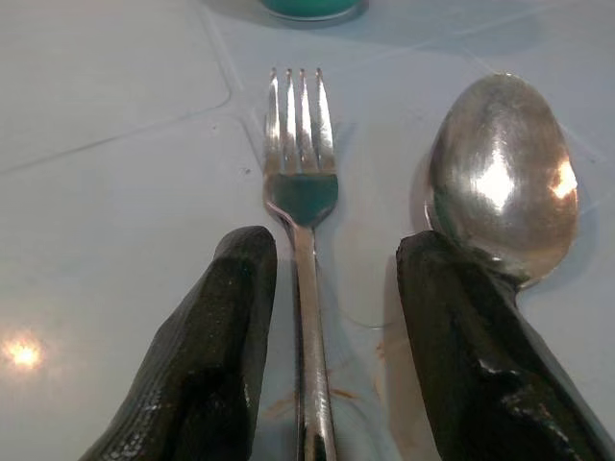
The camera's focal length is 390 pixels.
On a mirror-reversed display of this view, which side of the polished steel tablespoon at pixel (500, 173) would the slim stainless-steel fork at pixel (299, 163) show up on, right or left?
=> Right
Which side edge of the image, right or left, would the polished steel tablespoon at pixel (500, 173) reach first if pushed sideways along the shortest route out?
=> Right
